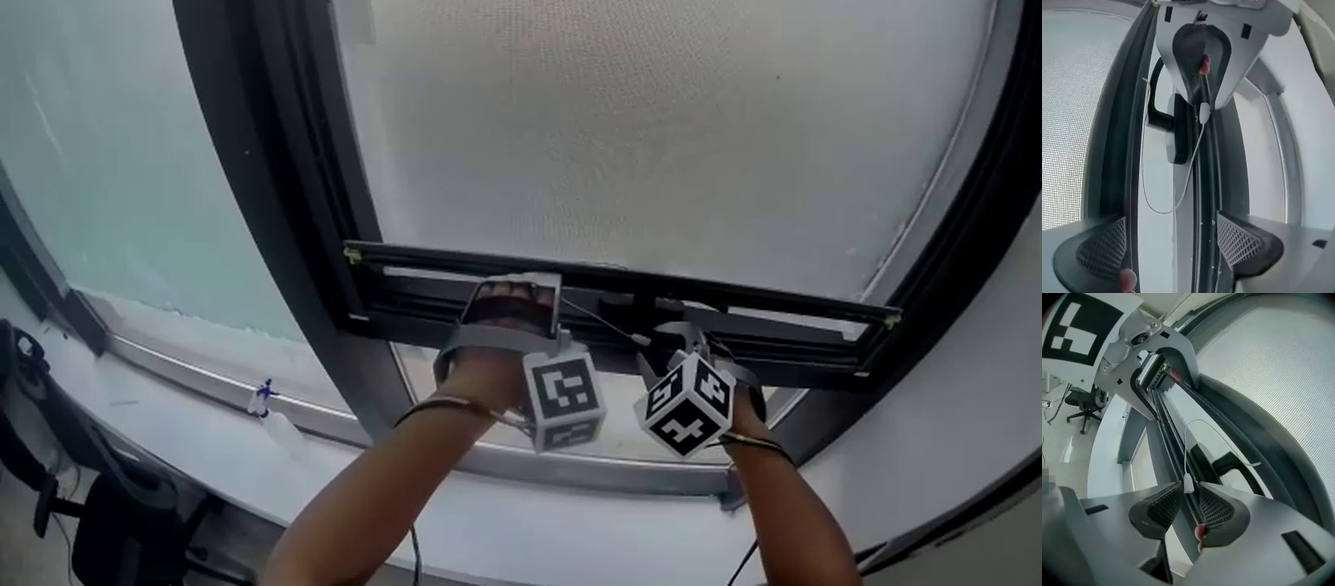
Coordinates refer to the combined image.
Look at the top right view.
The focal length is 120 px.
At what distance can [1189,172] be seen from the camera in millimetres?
158

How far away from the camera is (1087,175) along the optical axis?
8.5cm

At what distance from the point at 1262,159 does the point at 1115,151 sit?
2.140 feet

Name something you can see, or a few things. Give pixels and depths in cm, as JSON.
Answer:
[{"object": "black handle", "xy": [1175, 126], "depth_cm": 17.2}]

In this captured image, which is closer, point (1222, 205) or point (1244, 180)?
point (1222, 205)

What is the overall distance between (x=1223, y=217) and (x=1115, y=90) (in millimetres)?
173

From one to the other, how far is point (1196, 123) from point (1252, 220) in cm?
13.3

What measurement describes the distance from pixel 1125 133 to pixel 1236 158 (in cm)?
15.5

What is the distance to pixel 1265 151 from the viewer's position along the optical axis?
60.0 cm

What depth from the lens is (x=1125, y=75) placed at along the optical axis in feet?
0.41

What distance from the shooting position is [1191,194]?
149 mm

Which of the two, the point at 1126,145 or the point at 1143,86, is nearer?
the point at 1126,145

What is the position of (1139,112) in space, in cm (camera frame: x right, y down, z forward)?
(-5.4, -4.0, 12.7)

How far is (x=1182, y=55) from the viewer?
11.7 cm

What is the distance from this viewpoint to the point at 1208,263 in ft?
0.37

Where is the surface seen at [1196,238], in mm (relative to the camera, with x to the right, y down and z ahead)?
(13, 113, 126)

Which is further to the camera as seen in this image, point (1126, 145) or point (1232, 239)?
point (1126, 145)

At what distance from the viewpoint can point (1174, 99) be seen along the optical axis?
19.2 cm
